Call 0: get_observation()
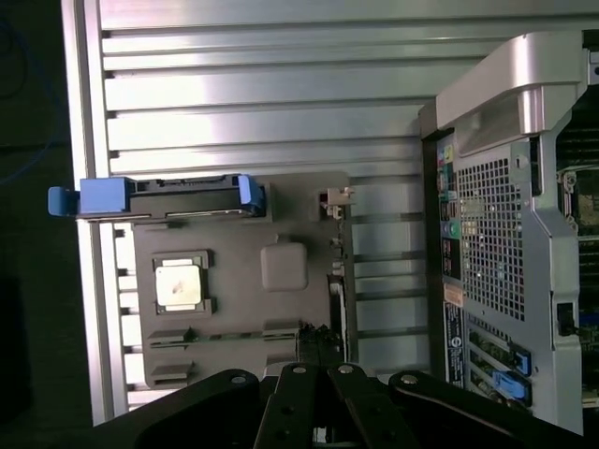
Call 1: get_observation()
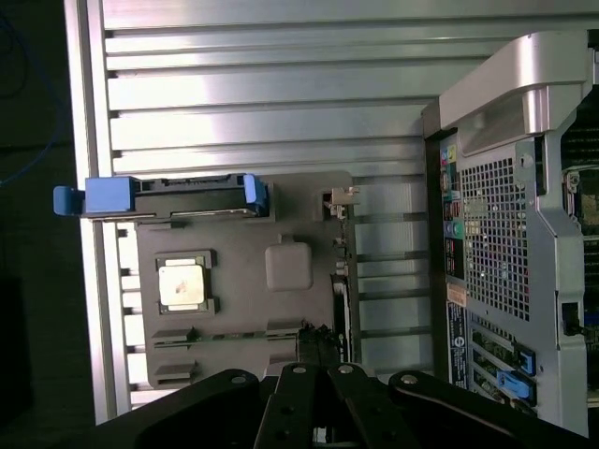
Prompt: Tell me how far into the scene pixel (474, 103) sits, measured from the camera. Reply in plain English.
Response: 265 mm.

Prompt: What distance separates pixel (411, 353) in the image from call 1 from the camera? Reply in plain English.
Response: About 385 mm from the camera.

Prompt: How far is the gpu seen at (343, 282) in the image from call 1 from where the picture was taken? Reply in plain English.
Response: Around 301 mm.

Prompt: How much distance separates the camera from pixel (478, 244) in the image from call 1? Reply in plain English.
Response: 305 mm from the camera.

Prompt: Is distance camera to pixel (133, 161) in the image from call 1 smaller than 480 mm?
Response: yes

